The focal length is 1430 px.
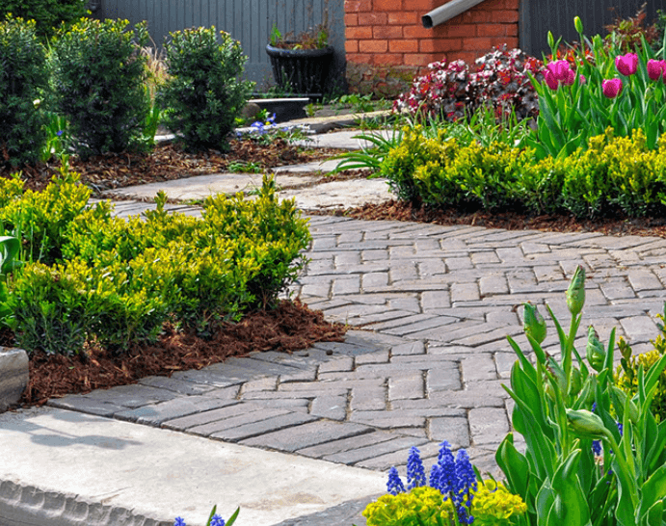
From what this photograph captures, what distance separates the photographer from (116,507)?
3.31 metres

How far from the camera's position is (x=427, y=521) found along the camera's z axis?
8.12ft

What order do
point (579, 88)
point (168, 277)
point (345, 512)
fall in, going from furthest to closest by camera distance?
point (579, 88) → point (168, 277) → point (345, 512)

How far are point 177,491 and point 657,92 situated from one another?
5.36m

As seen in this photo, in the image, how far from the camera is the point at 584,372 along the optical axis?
2694 mm

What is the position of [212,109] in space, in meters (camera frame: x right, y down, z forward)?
(-0.84, -1.07, 10.10)

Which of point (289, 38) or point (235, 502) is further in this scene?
point (289, 38)

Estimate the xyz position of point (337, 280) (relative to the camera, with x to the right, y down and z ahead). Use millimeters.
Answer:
(21, 79, 6279)

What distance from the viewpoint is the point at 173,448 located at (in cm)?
381

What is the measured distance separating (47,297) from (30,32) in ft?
15.9

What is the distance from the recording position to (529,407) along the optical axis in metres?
2.59

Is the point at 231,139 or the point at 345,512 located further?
the point at 231,139

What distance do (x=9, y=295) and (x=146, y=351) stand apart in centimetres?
51

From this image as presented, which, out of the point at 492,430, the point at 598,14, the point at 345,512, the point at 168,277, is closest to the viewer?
the point at 345,512

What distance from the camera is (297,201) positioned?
8.51 m

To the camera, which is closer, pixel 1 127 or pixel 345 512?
pixel 345 512

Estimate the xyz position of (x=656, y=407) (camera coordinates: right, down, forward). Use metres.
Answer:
(0.70, 0.31, 3.08)

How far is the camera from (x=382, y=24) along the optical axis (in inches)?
492

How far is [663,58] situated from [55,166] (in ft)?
12.8

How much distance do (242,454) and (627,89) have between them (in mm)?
5106

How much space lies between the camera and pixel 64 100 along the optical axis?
950cm

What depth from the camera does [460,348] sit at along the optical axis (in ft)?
16.4

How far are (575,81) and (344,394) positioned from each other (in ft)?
14.9
